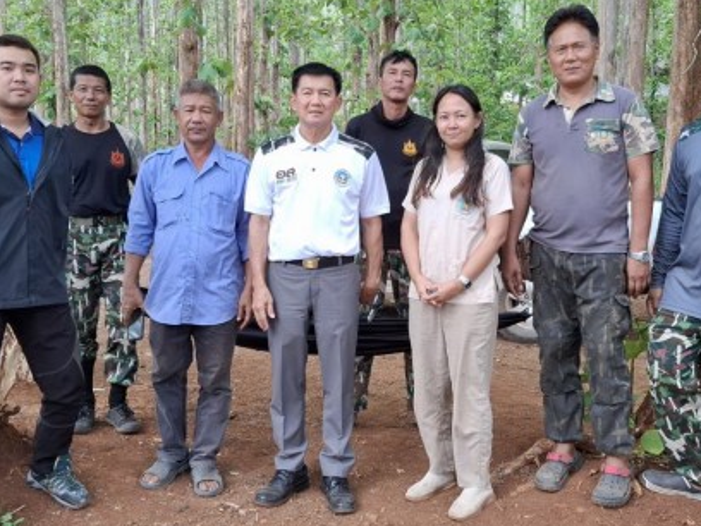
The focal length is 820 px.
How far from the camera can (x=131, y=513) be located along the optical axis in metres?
3.13

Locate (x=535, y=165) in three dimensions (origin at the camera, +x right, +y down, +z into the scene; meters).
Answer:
(0.72, -0.38, 3.14)

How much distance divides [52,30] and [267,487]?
11.1 metres

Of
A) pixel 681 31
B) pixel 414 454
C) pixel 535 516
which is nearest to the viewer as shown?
pixel 535 516

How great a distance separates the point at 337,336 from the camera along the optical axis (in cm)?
311

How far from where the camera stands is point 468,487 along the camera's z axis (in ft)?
10.2

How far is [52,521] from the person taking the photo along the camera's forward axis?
3.06 metres

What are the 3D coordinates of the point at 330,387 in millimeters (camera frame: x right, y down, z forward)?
(-74, 481, 3162)

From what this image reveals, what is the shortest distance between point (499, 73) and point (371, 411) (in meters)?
13.5

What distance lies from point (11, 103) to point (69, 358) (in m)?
0.94

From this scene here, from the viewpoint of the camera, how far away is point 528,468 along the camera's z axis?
11.2ft

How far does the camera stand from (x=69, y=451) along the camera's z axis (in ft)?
11.2

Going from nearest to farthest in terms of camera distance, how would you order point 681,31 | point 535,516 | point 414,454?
point 535,516 < point 414,454 < point 681,31

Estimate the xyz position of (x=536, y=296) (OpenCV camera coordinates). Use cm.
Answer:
(75, 13, 324)

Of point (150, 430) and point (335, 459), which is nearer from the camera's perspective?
point (335, 459)

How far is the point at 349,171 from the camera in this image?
10.2 feet

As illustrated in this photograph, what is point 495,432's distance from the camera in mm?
4009

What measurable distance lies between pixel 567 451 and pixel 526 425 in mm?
866

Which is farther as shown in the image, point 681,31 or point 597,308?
point 681,31

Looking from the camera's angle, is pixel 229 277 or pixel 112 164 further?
pixel 112 164

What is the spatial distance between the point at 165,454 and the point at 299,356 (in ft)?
2.46

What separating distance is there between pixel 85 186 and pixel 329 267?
1.48 m

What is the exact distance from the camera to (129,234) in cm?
340
